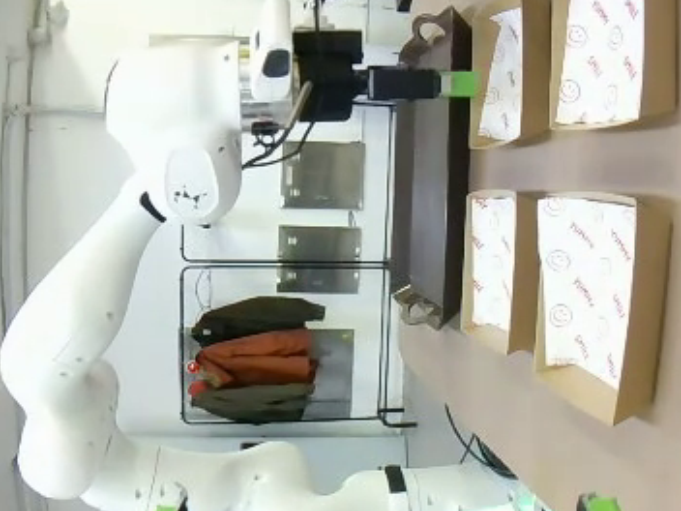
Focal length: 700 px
(1) Please determine how far apart the spot at pixel x=82, y=30 and the spot at pixel x=623, y=120 are. [m] Format: JSON
Solution: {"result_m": 4.37}
(2) nearer the camera? the spot at pixel x=623, y=120 or the spot at pixel x=322, y=200
Format: JSON
Solution: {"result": "spot at pixel x=623, y=120"}
(3) Find the depth of the spot at pixel x=41, y=219. [m] Format: JSON
Solution: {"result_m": 4.20}
(4) From the camera, how far is the spot at pixel x=20, y=221? [m] Format: JSON
Solution: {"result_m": 4.02}
(5) The spot at pixel x=82, y=30 — depth? [m] Format: JSON
Solution: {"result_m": 4.15}
